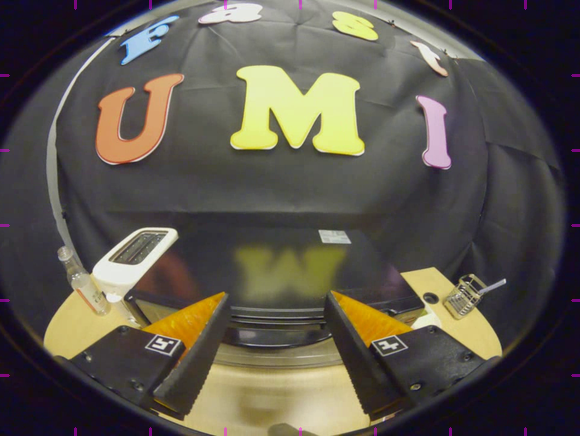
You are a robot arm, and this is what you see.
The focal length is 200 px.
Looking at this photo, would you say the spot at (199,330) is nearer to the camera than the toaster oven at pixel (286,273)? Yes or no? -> Yes.
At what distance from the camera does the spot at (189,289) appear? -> 0.168 m.
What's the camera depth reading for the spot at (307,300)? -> 0.170 m.
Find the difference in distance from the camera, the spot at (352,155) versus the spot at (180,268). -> 0.276 m.
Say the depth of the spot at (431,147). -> 0.472 m.
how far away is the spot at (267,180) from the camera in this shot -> 0.466 m.
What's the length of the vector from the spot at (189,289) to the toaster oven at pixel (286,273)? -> 0.111 m.
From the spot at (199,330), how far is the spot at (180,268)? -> 0.144 m.
